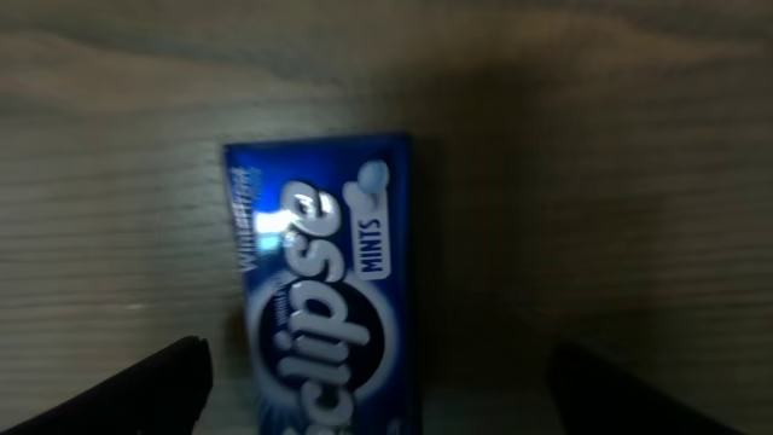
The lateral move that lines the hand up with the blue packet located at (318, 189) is 0.013 meters to the left.
